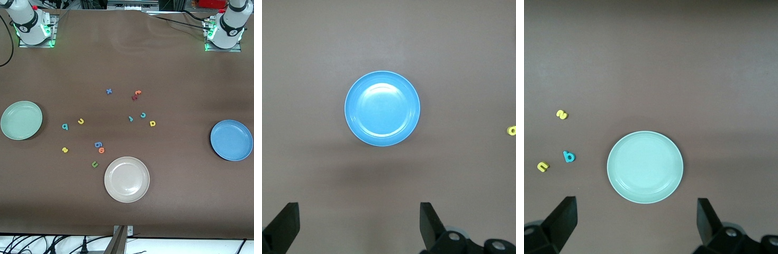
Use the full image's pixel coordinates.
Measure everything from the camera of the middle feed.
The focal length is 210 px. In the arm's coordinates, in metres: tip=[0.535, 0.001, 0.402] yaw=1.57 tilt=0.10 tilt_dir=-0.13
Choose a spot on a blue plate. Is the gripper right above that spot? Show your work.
Blue plate: pixel (382, 108)
Where the gripper would land: (371, 123)
Error right in the picture ≈ 0.031 m
Error up in the picture ≈ 0.041 m
Picture right, in the arm's axes = (cos(yaw), sin(yaw)) = (cos(1.57), sin(1.57)) = (0.001, 1.000)
Picture up, in the arm's axes = (-sin(yaw), cos(yaw)) = (-1.000, 0.001)
Move = error right × picture right + error up × picture up = 0.031 × (0.001, 1.000) + 0.041 × (-1.000, 0.001) = (-0.041, 0.031) m
Goal = tip + move = (0.535, 0.001) + (-0.041, 0.031) = (0.494, 0.032) m
Length of the move = √((-0.041)² + 0.031²) = 0.051 m
Lined up (within 0.02 m)? 0.051 ≥ 0.02, so no
